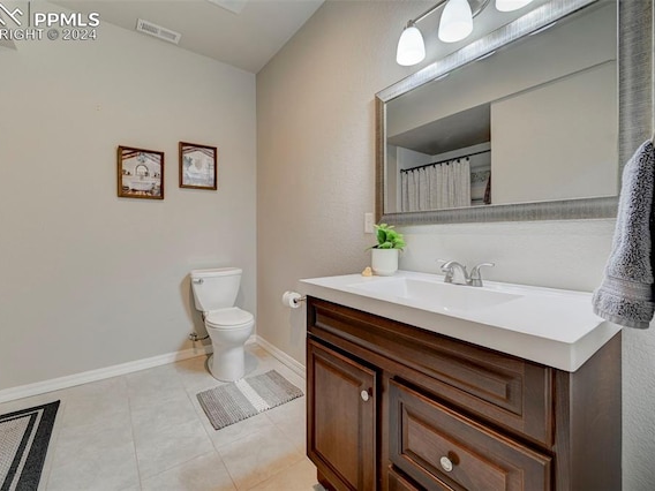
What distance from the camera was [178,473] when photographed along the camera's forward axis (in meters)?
1.28

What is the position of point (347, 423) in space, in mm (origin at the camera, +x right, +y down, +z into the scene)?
(67, 593, 991)

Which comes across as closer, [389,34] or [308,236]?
[389,34]

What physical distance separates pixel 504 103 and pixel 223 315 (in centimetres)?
205

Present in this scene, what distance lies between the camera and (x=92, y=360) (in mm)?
2080

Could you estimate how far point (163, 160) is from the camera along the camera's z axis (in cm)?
230

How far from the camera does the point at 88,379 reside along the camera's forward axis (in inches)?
80.6

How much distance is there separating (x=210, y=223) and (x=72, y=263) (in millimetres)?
963

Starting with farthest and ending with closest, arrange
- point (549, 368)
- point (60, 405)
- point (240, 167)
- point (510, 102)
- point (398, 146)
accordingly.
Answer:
point (240, 167), point (60, 405), point (398, 146), point (510, 102), point (549, 368)

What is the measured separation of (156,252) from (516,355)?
2433 mm

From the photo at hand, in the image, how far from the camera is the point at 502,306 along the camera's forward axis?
758 millimetres

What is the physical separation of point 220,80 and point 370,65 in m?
1.58

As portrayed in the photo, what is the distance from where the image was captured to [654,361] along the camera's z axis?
796mm

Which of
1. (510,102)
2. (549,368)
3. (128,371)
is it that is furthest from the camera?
(128,371)

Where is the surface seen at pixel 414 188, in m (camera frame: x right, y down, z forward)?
(0.41, -0.27, 1.39)

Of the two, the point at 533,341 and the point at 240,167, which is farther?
the point at 240,167

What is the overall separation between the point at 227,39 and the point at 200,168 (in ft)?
3.28

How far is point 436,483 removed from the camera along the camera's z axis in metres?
0.72

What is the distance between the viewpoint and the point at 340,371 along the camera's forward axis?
1.02 metres

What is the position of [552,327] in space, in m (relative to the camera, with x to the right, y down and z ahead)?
(0.44, 0.16, 0.58)

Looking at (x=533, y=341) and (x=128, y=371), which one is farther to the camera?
(x=128, y=371)

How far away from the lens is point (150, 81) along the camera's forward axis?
2.26 meters

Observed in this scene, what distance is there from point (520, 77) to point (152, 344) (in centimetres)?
275
